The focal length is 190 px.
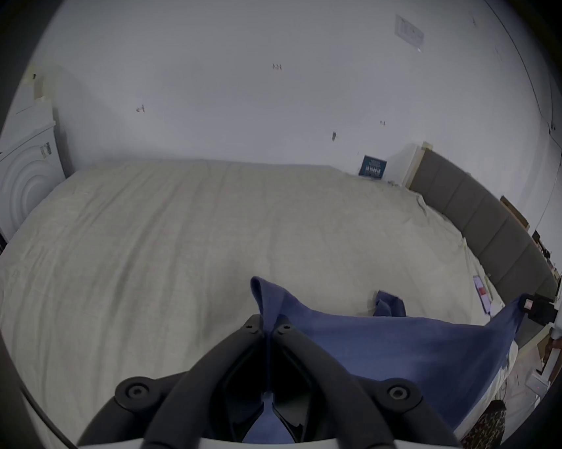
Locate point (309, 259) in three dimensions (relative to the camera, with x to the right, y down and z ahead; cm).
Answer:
(6.3, 7.8, 40.7)

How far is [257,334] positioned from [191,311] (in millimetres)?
246

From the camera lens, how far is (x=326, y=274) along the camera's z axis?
0.385m

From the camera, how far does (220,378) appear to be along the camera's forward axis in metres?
0.048

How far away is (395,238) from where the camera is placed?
1.791ft

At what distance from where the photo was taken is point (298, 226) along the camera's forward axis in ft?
1.619

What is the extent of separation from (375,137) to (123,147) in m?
1.379

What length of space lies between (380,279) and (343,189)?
17.90 inches

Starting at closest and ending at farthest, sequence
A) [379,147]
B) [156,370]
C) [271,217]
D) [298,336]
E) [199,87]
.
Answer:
[298,336]
[156,370]
[271,217]
[199,87]
[379,147]

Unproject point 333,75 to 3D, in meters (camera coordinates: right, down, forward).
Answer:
(0.259, -0.701, 0.677)

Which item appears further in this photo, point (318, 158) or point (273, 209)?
point (318, 158)

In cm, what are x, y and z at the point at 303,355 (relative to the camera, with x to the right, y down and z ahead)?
(1.0, 5.4, 6.4)

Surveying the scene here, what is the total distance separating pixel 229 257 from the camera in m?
0.371

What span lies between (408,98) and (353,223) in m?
0.892

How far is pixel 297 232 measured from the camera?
1.550 feet

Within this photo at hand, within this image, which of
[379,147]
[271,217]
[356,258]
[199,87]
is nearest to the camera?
[356,258]

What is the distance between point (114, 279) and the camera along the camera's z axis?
10.17 inches

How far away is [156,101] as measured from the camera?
621 millimetres

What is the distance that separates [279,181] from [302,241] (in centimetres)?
32.5

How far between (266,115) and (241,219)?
22.83 inches

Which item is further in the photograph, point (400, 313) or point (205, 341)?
point (400, 313)

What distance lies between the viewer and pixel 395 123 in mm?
843

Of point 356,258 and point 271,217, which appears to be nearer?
point 356,258
